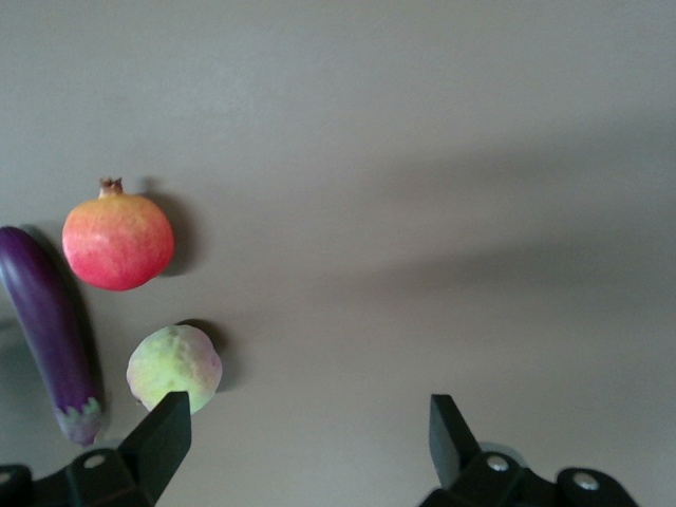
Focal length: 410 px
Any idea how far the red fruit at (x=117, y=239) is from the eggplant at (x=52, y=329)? 138 mm
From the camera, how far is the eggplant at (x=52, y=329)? 356 mm
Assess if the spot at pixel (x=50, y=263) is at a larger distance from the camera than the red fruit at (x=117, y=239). yep
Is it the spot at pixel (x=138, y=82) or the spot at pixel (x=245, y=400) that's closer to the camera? the spot at pixel (x=138, y=82)
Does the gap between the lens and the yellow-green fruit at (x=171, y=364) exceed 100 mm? yep
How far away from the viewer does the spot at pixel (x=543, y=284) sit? 330 mm
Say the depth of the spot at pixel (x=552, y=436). 373 mm
